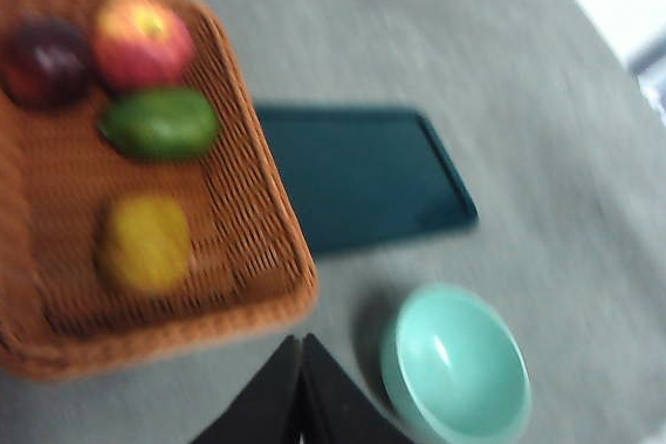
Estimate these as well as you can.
the yellow-brown fruit at (145, 245) depth from viewpoint: 13 in
the yellow-brown fruit at (145, 245) offset from gripper (L/R): Left 4 in
